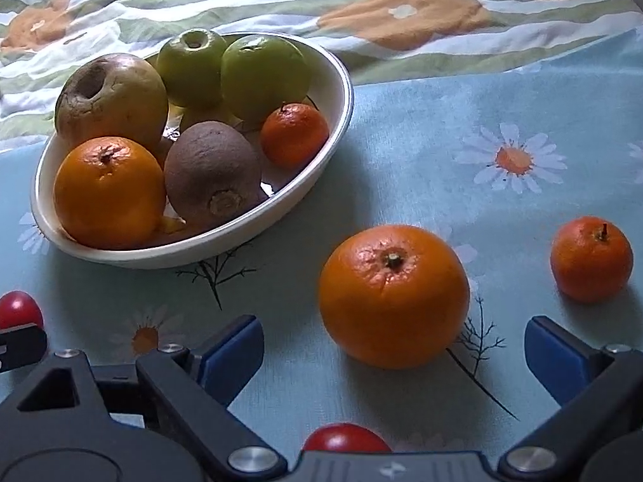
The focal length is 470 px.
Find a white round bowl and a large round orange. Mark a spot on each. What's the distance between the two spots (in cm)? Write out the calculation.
White round bowl: at (329, 93), depth ≈ 26.5 cm
Large round orange: at (393, 288), depth ≈ 16.1 cm
Gap across the image ≈ 10.1 cm
Depth gap = 26.5 − 16.1 = 10.4 cm
Distance = √(gap across the image² + depth gap²) = √(10.1² + 10.4²) = 14.5 cm
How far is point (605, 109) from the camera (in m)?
0.291
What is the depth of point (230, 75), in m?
0.251
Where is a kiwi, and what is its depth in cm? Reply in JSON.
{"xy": [213, 170], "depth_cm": 20.8}
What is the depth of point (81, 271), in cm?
21.7
